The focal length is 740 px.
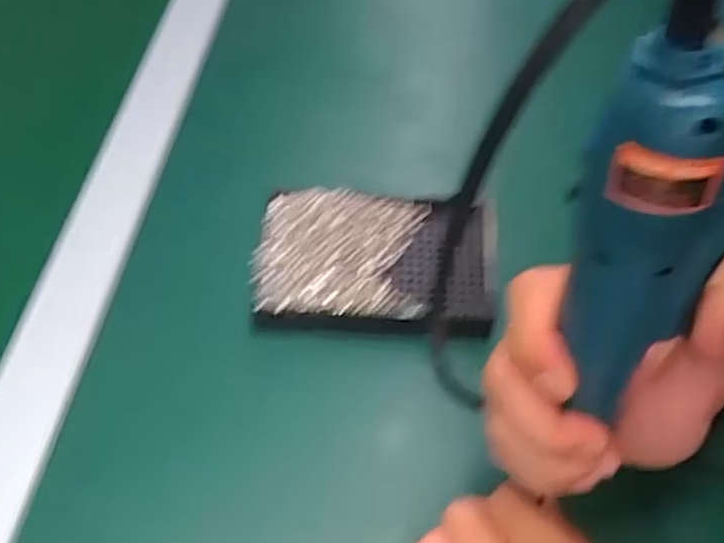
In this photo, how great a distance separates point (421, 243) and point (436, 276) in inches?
0.98

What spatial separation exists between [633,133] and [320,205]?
0.902 feet

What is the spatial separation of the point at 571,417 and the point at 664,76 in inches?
5.25

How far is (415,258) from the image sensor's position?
438 mm

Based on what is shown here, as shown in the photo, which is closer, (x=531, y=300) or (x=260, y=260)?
(x=531, y=300)

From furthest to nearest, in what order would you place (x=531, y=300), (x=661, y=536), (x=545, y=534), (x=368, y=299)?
(x=368, y=299), (x=661, y=536), (x=545, y=534), (x=531, y=300)

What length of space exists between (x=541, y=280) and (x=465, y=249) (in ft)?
0.60

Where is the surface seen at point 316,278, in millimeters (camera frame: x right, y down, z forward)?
(-25, 4, 419)

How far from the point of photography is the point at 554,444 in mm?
266

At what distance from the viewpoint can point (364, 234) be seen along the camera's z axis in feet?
1.45

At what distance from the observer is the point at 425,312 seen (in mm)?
414

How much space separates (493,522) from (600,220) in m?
0.17

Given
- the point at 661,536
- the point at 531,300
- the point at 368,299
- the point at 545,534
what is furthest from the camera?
the point at 368,299

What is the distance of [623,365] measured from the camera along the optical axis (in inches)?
9.85

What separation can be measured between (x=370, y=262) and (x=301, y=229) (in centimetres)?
4.4

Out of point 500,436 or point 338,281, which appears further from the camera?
point 338,281

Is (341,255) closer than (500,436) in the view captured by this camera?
No

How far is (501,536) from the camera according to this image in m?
0.31

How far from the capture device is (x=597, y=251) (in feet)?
0.70

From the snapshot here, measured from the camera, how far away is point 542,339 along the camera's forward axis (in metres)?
0.25

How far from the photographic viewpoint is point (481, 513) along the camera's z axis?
326 millimetres

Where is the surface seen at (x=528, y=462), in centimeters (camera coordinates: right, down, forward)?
(6.3, 7.2, 27.6)

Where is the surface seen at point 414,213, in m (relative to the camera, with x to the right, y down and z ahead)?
(0.032, -0.036, 0.454)
